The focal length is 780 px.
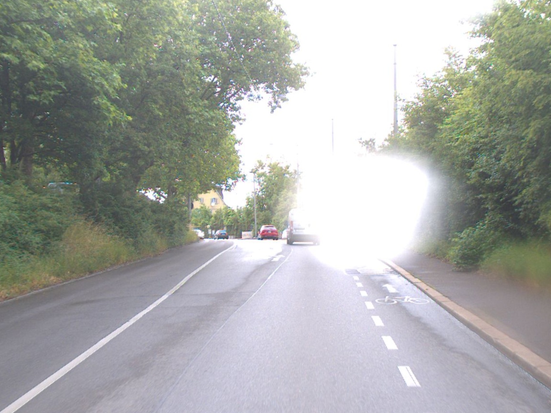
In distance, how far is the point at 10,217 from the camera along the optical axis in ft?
55.7

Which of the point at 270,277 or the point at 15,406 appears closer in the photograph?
the point at 15,406

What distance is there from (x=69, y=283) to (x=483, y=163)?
1114 centimetres

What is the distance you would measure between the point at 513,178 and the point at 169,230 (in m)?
27.1

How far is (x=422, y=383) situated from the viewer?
23.6ft

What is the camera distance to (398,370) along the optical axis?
7713mm

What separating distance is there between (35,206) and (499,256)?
1152 cm

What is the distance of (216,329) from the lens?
35.2 ft

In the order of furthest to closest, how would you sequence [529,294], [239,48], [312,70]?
[312,70] → [239,48] → [529,294]

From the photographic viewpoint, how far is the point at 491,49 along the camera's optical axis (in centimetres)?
1501

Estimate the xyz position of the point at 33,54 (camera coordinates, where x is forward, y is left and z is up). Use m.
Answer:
(22.82, 6.98, 4.17)

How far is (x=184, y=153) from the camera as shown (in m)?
39.1

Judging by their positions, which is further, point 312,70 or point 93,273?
point 312,70

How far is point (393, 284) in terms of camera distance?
56.2ft

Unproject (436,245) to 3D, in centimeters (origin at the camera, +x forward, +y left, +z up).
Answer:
(2683, -561, -128)

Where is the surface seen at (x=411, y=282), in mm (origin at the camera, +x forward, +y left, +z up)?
(17590, -3122, -1660)

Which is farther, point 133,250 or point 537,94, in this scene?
point 133,250

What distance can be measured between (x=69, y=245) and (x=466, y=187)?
12.5m

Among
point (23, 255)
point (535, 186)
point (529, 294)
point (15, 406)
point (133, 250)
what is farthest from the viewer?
point (133, 250)

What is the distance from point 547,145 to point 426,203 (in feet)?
61.3

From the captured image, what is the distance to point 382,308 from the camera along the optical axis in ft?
43.0

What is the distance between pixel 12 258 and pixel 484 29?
11.6 meters

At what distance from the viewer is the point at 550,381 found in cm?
705
